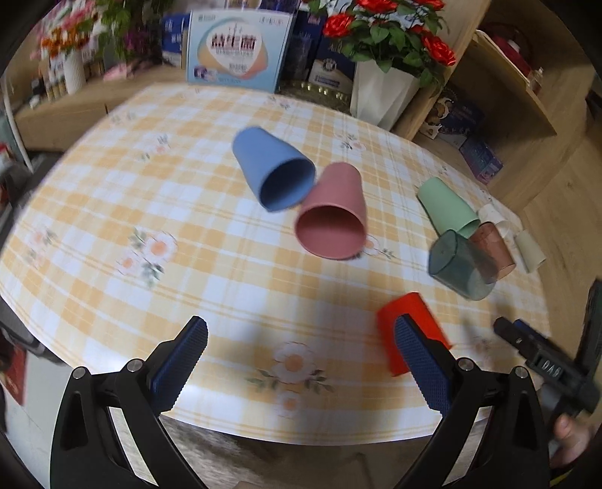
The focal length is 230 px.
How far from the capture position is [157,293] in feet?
0.598

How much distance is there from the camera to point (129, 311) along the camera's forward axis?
16.6 cm

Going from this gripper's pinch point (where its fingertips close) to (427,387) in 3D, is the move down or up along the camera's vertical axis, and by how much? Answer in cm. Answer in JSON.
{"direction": "down", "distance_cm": 1.9}

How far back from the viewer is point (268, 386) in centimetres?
16.8

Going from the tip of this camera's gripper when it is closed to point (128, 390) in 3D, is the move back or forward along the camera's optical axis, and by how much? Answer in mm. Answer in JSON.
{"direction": "back", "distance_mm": 82}

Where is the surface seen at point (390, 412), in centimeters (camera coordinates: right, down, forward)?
(9.0, 16.0, 17.4)

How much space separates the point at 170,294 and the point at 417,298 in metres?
0.226

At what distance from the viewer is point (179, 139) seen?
0.967 feet

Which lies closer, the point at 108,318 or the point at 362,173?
the point at 108,318

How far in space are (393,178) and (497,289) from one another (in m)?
0.288

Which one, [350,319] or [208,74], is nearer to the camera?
[350,319]

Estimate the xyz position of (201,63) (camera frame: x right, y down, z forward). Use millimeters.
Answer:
(-265, -503, 431)

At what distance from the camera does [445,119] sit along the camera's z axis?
60.9 cm

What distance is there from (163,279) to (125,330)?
6.4 centimetres

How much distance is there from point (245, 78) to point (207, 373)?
2.103 ft

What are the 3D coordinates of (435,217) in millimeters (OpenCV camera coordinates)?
(211, -50, 313)

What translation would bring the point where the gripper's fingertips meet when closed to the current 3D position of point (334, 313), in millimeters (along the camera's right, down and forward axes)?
(34, 27, 87)

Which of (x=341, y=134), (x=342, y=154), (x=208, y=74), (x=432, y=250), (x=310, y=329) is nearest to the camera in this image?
(x=310, y=329)

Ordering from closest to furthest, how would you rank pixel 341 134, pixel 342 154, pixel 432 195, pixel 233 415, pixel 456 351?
pixel 233 415, pixel 456 351, pixel 432 195, pixel 342 154, pixel 341 134

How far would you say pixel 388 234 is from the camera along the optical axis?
0.957ft

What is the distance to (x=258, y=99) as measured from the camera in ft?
1.361

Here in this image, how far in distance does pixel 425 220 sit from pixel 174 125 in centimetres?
44.9

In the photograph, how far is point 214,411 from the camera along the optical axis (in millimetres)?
146

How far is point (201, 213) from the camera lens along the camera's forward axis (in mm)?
238

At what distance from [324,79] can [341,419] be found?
0.829m

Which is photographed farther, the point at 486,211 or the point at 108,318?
the point at 486,211

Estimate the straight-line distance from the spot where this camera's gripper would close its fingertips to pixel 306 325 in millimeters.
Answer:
82
